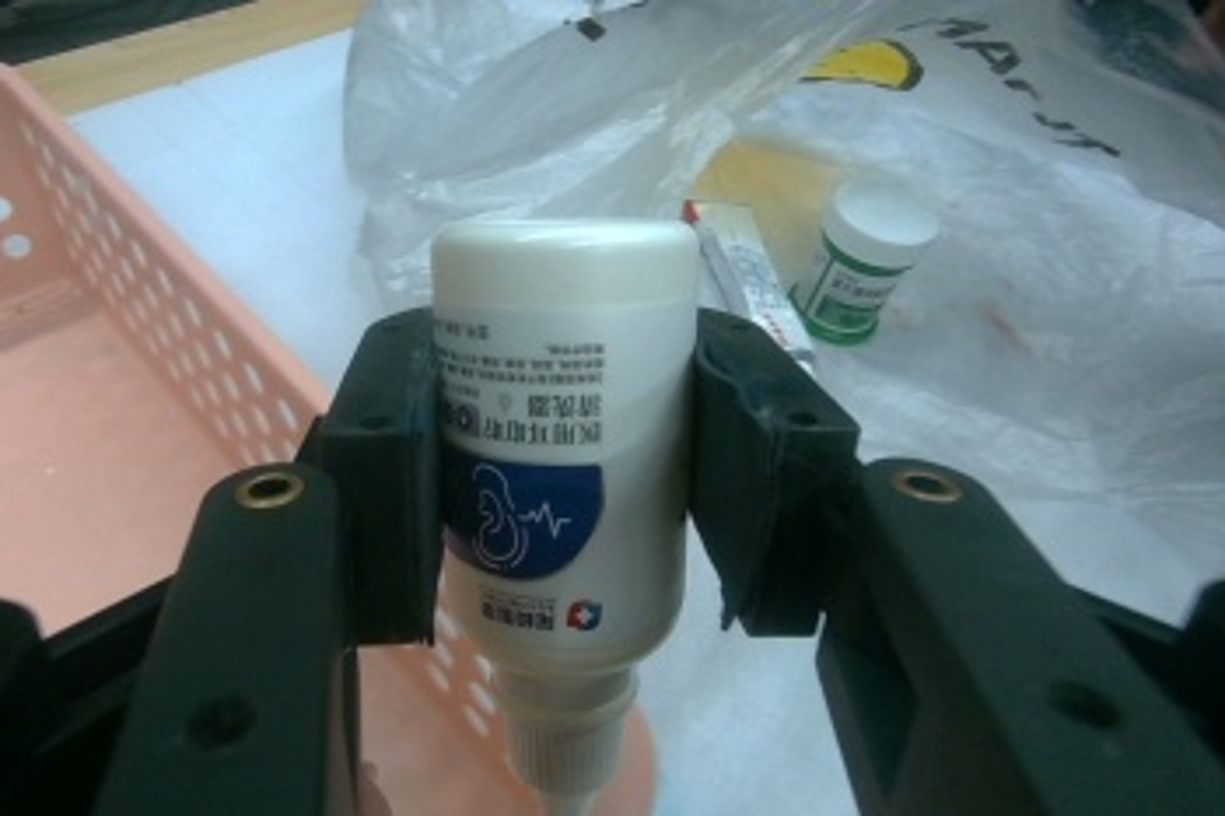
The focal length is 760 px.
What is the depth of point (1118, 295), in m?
0.337
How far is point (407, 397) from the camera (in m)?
0.080
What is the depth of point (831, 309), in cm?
30.7
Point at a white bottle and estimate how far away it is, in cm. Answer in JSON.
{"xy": [565, 295], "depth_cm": 7.5}
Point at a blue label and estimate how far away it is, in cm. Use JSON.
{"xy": [519, 506], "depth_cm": 9.0}
